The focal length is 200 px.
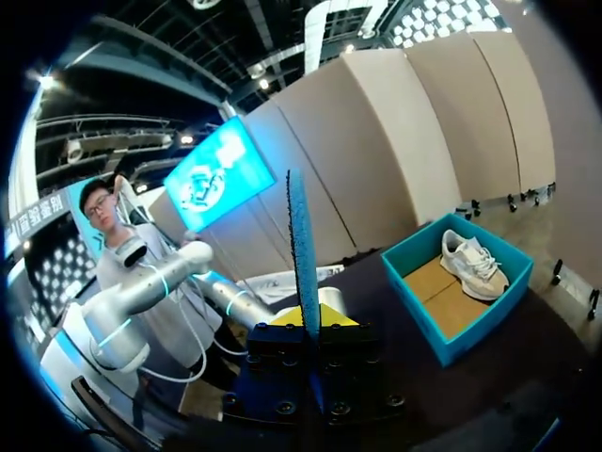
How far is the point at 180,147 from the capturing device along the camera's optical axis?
5.209 m

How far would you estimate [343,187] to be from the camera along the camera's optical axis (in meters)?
1.713

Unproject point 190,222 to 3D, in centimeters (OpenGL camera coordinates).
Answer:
(-120.2, 8.8, -165.8)

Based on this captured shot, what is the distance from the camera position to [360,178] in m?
1.595

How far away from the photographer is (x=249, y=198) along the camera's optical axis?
1.521 metres

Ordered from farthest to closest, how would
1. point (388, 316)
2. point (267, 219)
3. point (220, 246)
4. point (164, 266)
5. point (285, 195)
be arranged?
point (220, 246) > point (267, 219) > point (285, 195) > point (388, 316) > point (164, 266)

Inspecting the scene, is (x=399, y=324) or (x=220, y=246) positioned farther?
(x=220, y=246)

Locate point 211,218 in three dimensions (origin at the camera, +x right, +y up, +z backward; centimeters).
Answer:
(-93.2, 11.6, -162.2)

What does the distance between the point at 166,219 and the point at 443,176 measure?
127.21 inches

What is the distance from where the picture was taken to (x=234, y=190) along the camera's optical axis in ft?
4.929

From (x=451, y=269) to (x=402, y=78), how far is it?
1.637 meters

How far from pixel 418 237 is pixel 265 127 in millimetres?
1575

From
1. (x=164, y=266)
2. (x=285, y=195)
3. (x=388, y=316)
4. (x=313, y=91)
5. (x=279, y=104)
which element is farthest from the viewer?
(x=285, y=195)

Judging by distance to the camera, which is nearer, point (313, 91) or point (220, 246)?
point (313, 91)

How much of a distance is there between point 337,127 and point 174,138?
656.7 cm

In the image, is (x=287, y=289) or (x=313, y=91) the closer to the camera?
(x=313, y=91)

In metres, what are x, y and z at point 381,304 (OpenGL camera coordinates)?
(0.222, -0.240, -0.598)

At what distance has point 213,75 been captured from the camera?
4.156 metres

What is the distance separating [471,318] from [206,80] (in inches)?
289.12

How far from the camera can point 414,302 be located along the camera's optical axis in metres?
0.402

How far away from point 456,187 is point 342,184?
129.4 cm

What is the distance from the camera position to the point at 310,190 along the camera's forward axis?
1.810 m

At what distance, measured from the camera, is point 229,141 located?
1.334 m
